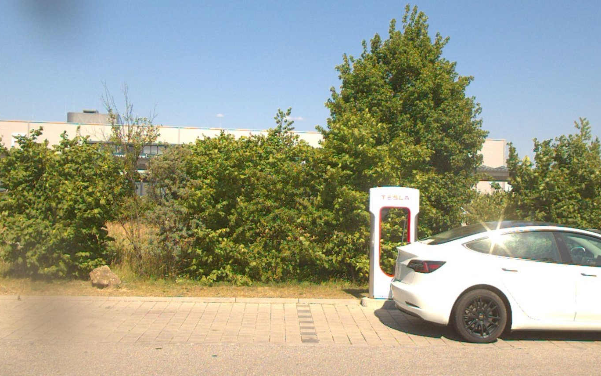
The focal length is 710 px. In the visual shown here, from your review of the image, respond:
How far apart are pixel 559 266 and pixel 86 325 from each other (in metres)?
6.15

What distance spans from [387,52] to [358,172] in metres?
4.47

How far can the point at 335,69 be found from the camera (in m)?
17.3

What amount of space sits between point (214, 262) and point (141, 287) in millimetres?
1611

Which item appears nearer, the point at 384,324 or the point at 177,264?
the point at 384,324

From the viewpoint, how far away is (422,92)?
15.7m

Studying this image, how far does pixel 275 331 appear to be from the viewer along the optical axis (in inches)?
355

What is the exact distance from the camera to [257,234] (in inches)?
551

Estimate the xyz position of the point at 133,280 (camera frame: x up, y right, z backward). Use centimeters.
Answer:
(-166, -316, -1347)

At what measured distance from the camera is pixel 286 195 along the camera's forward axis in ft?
45.1

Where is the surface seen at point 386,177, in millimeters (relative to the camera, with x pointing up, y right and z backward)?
(194, 1610, -13200)

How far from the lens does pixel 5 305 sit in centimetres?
1070

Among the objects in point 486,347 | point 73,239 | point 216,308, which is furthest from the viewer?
point 73,239

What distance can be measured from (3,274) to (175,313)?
5148mm

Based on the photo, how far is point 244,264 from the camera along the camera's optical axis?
1397cm

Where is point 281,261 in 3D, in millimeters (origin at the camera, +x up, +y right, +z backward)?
(-1330, -360, -13507)

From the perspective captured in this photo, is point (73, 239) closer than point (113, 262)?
Yes

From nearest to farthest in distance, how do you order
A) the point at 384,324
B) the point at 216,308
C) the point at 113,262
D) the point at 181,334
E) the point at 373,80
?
the point at 181,334 < the point at 384,324 < the point at 216,308 < the point at 113,262 < the point at 373,80

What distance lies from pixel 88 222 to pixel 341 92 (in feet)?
22.2

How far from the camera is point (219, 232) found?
1302cm

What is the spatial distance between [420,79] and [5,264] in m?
9.64

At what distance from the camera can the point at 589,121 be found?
35428mm

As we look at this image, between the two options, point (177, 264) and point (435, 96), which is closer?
point (177, 264)
